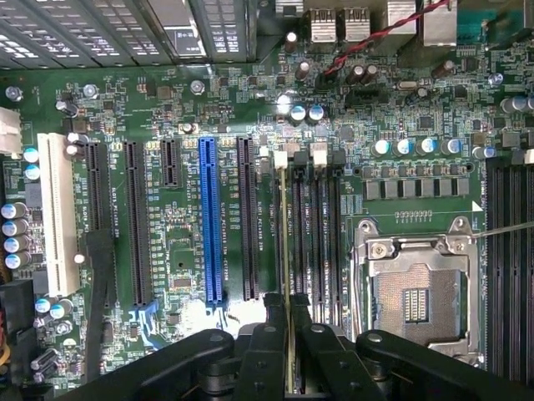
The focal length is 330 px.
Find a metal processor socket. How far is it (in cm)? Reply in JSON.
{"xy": [416, 291], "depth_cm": 19.0}
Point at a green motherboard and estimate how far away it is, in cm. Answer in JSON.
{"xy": [180, 242], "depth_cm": 18.6}
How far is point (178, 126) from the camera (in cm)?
18.4
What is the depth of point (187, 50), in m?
0.166
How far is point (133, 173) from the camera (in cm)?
18.3
